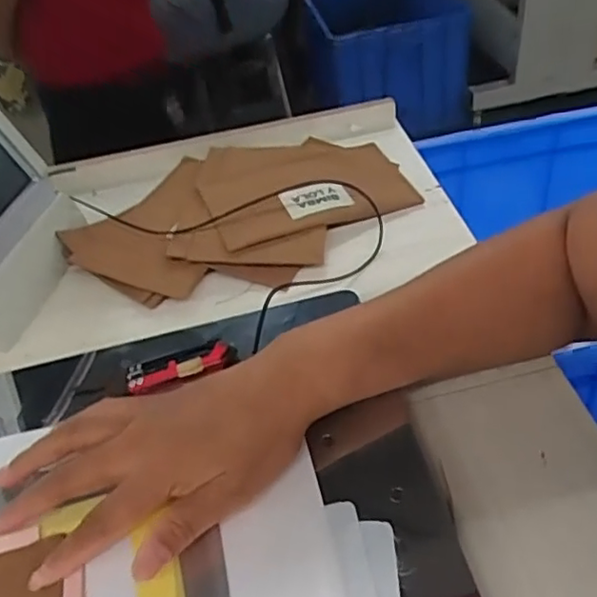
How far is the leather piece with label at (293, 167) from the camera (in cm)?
57.2
